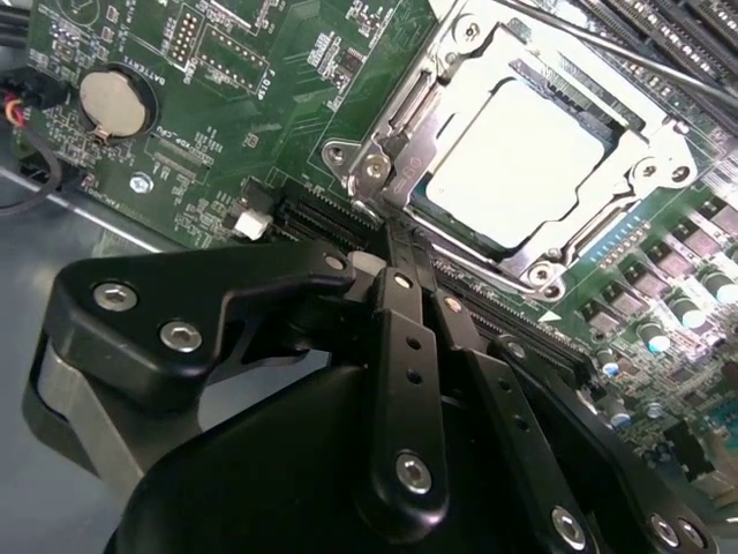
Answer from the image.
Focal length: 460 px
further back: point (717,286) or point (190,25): Point (717,286).
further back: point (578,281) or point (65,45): Point (578,281).
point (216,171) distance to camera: 15.4 cm.
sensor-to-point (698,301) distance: 16.7 cm.
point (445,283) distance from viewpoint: 16.9 cm.
